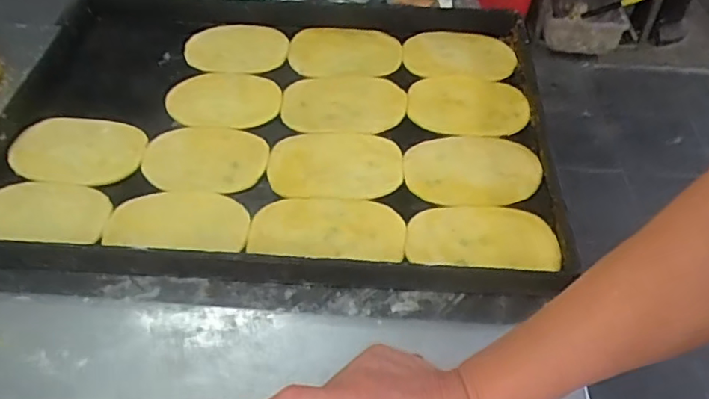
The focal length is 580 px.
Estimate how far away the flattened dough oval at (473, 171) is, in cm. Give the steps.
Opposite edges: (403, 171), (543, 171)
Physical span ≈ 15.0 cm
Span in the image = 543 - 403 = 140 px
Depth = focal length × physical span / span in the image = 580 × 15.0 / 140 = 62.1 cm
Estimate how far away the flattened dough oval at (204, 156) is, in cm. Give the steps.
Opposite edges: (141, 159), (266, 165)
Physical span ≈ 13.4 cm
Span in the image = √((266 - 141)² + (165 - 159)²) = 125 px
Depth = focal length × physical span / span in the image = 580 × 13.4 / 125 = 62.2 cm
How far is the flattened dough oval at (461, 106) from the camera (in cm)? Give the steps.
Opposite edges: (407, 103), (530, 109)
Physical span ≈ 14.6 cm
Span in the image = √((530 - 407)² + (109 - 103)²) = 123 px
Depth = focal length × physical span / span in the image = 580 × 14.6 / 123 = 68.8 cm
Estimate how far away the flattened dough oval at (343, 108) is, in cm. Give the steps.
Opposite edges: (281, 103), (406, 106)
Physical span ≈ 14.9 cm
Span in the image = √((406 - 281)² + (106 - 103)²) = 125 px
Depth = focal length × physical span / span in the image = 580 × 14.9 / 125 = 69.1 cm
